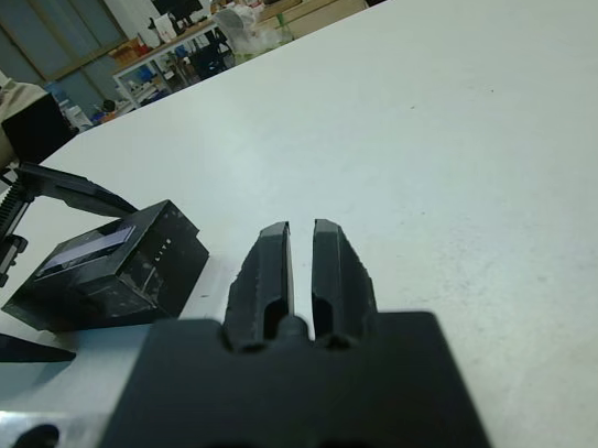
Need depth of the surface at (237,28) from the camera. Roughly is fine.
2429 mm
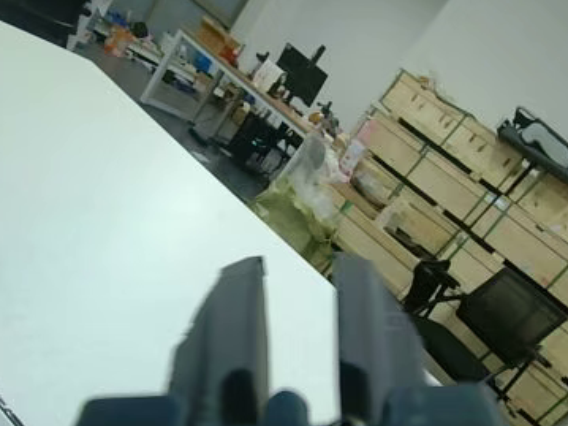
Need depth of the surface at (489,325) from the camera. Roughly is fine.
2310 mm
